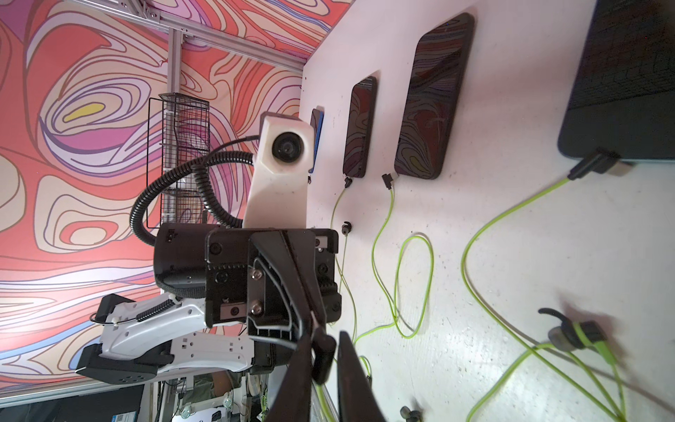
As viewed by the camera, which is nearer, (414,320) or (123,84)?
(414,320)

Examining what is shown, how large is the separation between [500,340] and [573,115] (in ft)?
0.521

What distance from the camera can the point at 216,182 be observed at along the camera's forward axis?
0.796 meters

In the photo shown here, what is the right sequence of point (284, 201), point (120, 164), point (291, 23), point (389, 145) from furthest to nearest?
1. point (120, 164)
2. point (291, 23)
3. point (389, 145)
4. point (284, 201)

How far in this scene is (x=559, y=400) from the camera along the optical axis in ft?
0.504

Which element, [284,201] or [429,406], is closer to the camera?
[284,201]

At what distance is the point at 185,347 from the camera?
0.428 meters

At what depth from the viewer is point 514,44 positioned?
0.190 meters

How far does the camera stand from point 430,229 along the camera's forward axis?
259 millimetres

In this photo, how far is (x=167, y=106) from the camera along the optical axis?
685mm

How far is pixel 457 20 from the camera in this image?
0.766 feet

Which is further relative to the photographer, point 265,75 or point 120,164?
point 265,75

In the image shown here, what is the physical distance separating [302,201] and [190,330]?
0.263 metres

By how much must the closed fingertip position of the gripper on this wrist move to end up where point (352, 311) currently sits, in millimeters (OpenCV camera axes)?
(45, 108, 304)

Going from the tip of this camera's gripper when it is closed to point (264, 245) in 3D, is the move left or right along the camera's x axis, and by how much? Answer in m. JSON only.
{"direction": "left", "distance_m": 0.040}

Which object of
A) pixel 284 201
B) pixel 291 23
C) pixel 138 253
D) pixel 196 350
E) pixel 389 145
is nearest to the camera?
pixel 284 201

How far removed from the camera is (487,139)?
8.17 inches

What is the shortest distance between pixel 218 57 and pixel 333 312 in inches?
32.83

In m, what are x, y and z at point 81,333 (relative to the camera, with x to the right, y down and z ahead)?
(-0.740, 0.347, 0.715)

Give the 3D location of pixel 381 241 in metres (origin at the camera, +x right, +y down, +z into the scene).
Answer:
(0.080, 0.041, 0.338)

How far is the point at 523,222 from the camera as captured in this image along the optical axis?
0.587 ft

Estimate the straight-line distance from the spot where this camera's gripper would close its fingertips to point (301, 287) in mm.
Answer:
31

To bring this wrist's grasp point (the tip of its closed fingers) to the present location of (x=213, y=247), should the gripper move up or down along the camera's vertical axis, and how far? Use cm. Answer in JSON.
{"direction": "up", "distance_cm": 2.7}

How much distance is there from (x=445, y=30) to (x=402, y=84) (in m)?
0.079

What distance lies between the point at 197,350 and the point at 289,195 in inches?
16.45

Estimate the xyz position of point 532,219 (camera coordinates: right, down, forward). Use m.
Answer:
(0.152, 0.006, 0.173)

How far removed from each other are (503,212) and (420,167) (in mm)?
99
